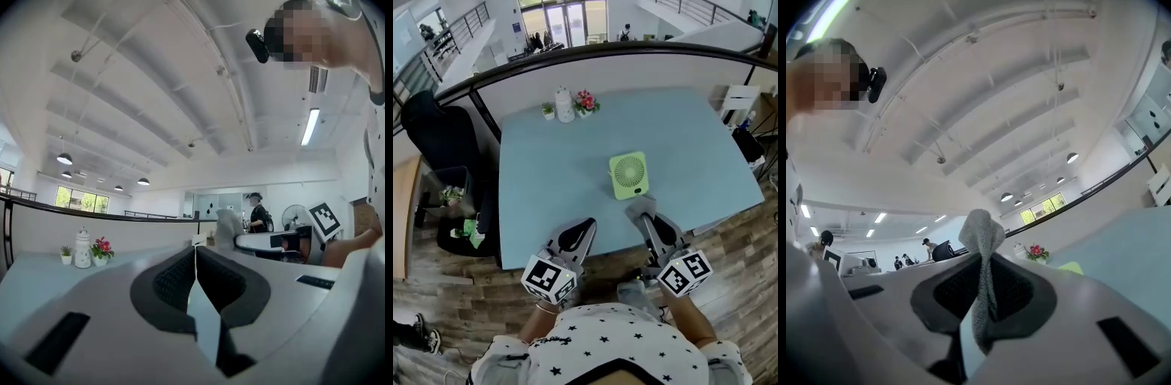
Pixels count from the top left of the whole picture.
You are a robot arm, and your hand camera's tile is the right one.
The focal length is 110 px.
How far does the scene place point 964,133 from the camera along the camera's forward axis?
2.88 metres

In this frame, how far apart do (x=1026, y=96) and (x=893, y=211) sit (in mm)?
4206

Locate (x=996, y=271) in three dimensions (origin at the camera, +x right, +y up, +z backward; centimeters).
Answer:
(1.4, -6.6, -8.1)

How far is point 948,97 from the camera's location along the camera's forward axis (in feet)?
6.12

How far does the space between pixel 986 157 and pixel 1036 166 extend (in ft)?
8.59

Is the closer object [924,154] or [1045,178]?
[924,154]

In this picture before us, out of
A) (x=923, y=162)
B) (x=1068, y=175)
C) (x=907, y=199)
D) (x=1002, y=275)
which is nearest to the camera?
(x=1002, y=275)

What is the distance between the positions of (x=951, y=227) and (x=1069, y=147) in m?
7.10

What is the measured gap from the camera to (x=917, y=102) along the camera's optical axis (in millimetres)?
1697

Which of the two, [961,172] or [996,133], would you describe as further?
[961,172]

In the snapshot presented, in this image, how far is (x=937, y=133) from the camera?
2418 mm

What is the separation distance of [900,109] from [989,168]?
11.535 ft

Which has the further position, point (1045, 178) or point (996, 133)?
point (1045, 178)

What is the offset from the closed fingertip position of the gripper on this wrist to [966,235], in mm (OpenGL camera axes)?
(-17, 10, -16)

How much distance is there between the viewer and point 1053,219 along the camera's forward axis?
2.226 ft

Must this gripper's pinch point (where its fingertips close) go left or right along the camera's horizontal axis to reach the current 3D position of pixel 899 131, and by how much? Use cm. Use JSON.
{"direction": "left", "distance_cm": 169.9}

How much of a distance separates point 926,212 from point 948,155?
1.78 m

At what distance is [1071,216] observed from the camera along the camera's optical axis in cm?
61.8

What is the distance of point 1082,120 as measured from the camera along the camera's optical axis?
2814 mm

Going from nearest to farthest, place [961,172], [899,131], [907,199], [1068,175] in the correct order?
[899,131]
[907,199]
[961,172]
[1068,175]

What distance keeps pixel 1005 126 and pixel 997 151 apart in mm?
1007

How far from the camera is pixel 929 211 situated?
2950 mm

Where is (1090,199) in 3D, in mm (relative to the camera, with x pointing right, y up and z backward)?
(764, -39, -570)

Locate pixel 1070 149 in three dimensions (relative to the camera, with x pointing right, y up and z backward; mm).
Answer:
(4445, 2139, -4345)

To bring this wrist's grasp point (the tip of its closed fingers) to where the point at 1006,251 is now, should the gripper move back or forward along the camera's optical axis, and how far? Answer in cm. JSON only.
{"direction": "forward", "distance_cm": 69.4}

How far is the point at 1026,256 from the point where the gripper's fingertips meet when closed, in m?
0.63

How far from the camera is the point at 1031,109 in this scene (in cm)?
272.3
